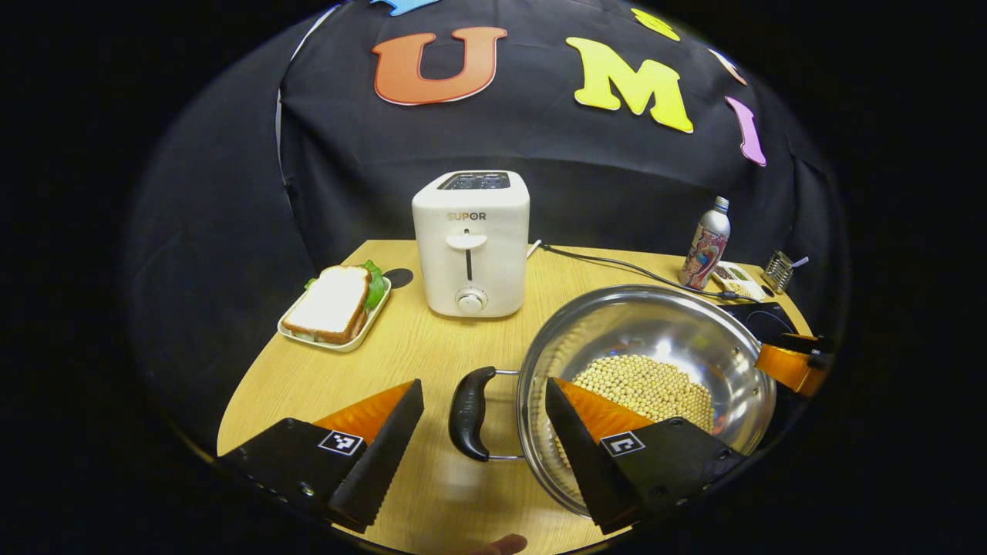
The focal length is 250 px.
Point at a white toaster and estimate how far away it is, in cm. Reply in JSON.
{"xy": [471, 206], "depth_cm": 20.8}
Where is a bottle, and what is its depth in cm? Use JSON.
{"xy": [694, 274], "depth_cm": 31.7}
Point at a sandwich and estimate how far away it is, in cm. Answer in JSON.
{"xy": [327, 317], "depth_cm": 23.0}
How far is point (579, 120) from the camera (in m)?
0.400
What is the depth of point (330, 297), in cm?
25.3
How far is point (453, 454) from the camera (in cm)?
14.8
